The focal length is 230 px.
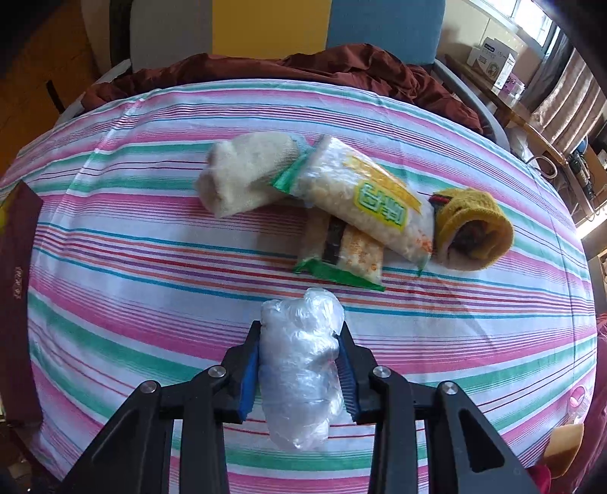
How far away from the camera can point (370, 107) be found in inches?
8.96

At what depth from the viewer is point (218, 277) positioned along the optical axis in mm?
139

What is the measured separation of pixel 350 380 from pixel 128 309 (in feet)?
0.462

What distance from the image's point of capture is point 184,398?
66 millimetres

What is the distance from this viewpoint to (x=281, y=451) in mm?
101

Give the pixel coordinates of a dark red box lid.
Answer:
(16,284)

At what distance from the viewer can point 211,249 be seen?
145 mm

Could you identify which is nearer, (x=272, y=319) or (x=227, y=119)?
(x=272, y=319)

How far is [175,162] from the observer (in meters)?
0.172

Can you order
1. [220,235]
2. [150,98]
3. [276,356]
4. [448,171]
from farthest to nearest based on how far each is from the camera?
[150,98] → [448,171] → [220,235] → [276,356]

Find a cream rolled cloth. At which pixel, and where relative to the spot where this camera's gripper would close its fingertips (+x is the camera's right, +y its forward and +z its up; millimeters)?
(246,173), offset (-31, -5, 89)

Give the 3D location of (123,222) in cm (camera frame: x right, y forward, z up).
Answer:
(-14.1, 14.7, 3.4)

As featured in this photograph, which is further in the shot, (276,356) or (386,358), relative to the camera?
(386,358)

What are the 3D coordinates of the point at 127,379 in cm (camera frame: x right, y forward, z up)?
(-10.9, 10.5, -7.3)

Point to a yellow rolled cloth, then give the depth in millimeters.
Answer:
(473,231), 118 millimeters

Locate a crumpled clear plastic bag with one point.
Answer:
[302,365]

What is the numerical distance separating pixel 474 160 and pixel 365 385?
306 mm

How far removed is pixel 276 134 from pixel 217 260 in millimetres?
92

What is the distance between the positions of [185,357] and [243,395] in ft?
0.219

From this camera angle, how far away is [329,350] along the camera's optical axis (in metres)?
0.098

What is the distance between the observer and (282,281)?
14.1 cm
